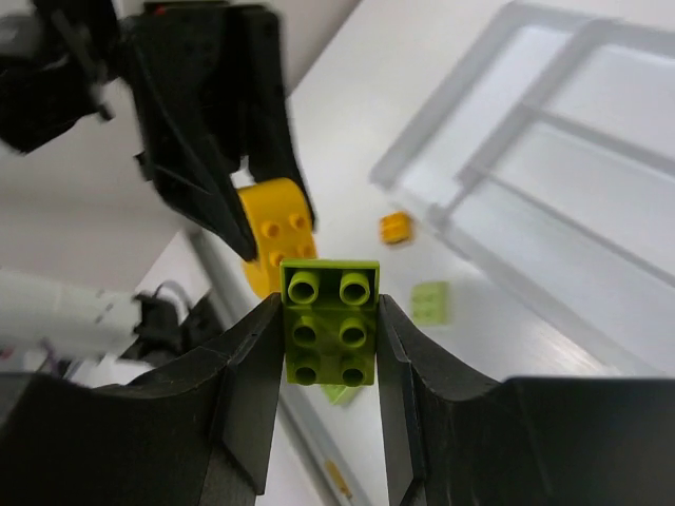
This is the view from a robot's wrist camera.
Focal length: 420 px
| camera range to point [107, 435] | 0.045 m. |
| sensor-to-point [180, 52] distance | 0.199 m. |
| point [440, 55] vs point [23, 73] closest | Point [23, 73]. |
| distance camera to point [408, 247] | 0.486 m. |
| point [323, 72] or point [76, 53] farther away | Point [323, 72]. |
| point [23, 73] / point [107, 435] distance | 0.284 m. |
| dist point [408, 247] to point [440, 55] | 0.280 m. |
